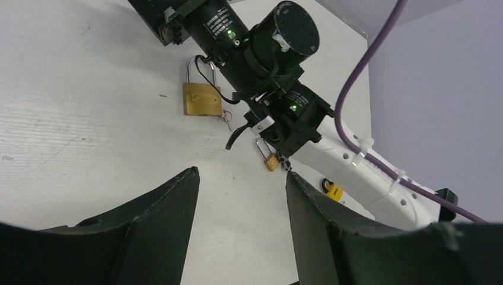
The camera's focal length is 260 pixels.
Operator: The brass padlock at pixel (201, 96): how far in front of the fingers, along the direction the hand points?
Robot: 9.5 in
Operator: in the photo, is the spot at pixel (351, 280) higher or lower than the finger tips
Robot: Lower
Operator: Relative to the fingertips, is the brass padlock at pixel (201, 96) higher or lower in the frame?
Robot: Higher
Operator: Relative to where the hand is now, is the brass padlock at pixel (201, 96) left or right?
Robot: Left
